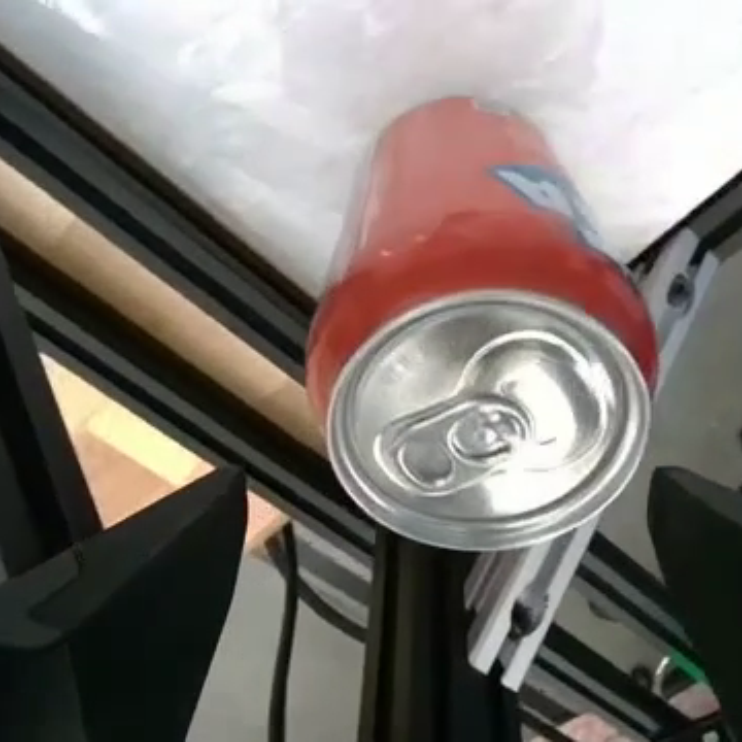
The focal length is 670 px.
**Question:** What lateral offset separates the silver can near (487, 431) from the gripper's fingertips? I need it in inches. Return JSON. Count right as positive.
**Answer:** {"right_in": 0.4}

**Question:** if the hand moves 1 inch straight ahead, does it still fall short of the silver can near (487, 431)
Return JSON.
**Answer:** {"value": false}

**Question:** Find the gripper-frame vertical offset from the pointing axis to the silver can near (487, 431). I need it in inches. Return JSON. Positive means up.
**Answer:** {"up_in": 0.2}

